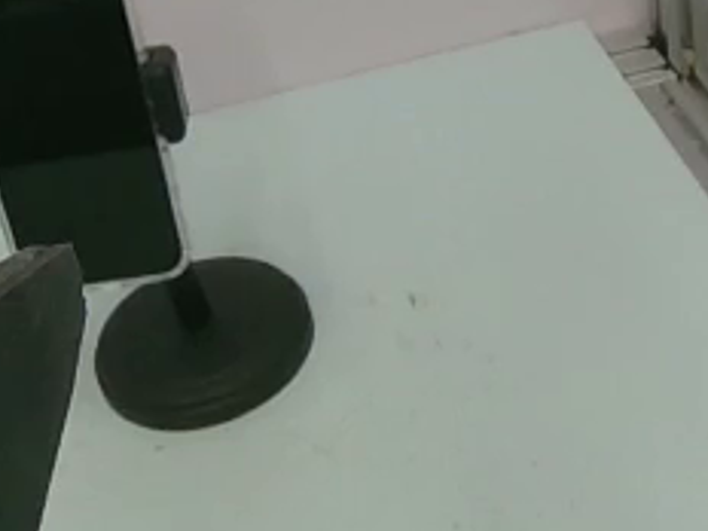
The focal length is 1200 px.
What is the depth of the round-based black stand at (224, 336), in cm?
58.1
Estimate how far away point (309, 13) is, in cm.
77.3
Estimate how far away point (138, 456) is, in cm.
55.4
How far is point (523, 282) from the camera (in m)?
0.610
